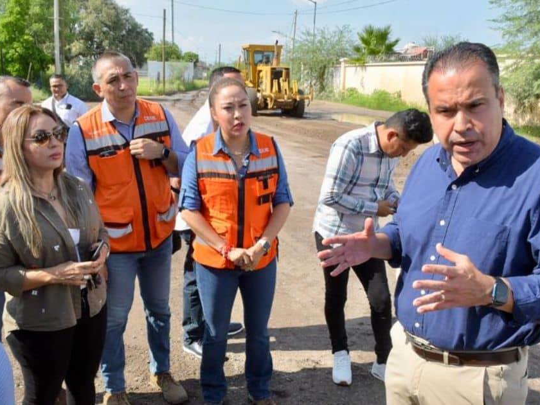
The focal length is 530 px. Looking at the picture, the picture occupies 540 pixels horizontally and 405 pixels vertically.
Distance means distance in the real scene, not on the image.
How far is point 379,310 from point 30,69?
32064mm

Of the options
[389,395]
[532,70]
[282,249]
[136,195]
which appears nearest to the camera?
[389,395]

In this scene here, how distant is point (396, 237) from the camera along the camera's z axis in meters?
2.40

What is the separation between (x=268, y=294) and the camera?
3184 millimetres

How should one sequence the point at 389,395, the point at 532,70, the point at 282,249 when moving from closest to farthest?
the point at 389,395 < the point at 282,249 < the point at 532,70

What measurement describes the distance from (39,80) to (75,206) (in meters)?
34.1

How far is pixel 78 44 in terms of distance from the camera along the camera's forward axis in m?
47.5

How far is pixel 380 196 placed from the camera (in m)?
3.70

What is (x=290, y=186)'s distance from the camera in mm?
9420

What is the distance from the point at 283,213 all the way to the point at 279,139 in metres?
12.6

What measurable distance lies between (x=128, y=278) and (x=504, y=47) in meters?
16.1

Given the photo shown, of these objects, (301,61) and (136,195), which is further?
(301,61)

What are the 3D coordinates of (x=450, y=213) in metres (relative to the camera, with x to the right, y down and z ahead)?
(0.69, 0.04, 2.05)

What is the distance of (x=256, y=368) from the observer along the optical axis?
3.24m

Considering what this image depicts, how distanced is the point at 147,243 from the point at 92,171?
558mm

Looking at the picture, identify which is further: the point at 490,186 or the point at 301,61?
the point at 301,61

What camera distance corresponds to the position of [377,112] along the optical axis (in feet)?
86.2

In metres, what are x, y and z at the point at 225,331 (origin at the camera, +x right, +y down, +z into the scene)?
(-0.27, 0.78, 3.18)

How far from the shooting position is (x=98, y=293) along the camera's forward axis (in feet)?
8.83

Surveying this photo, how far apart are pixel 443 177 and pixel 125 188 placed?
1899 millimetres

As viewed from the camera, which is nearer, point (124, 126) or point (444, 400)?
point (444, 400)

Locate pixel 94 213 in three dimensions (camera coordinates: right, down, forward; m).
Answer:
(-0.92, 0.06, 2.71)

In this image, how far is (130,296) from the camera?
127 inches
